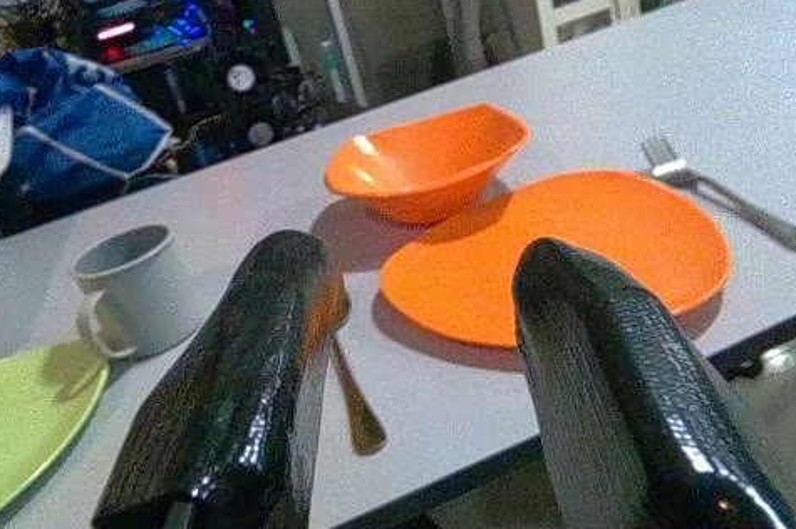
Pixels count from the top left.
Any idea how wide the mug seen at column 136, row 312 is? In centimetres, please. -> 8
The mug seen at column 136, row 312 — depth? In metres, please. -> 0.48
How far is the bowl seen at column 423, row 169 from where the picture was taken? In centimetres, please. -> 64
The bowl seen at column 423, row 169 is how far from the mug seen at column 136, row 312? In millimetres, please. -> 291
